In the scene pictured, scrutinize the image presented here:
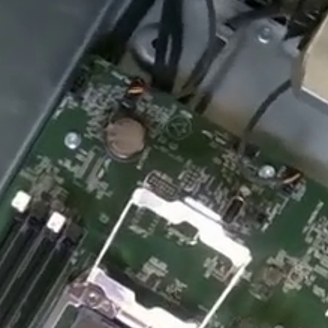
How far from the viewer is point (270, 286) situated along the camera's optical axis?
0.30 meters

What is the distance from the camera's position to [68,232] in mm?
286

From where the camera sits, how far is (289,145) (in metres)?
0.32

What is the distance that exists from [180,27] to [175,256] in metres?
0.12

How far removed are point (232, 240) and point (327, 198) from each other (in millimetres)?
65

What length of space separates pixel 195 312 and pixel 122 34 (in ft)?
0.50

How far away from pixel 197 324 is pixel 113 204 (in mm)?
74

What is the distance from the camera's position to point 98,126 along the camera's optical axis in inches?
12.22

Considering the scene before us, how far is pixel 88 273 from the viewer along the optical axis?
0.29m

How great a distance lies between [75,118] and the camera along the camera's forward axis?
0.31 metres

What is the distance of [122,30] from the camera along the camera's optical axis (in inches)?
13.06

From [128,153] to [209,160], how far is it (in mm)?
42

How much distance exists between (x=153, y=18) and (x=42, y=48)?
98 mm

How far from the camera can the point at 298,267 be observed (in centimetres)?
30.0

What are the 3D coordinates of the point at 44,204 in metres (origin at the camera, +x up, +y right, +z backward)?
(-0.020, -0.059, -0.287)

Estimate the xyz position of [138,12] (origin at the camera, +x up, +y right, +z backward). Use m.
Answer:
(0.081, -0.014, -0.335)

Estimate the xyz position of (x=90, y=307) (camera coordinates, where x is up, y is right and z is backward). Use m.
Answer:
(-0.073, -0.037, -0.292)

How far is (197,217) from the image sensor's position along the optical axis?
26.9 centimetres
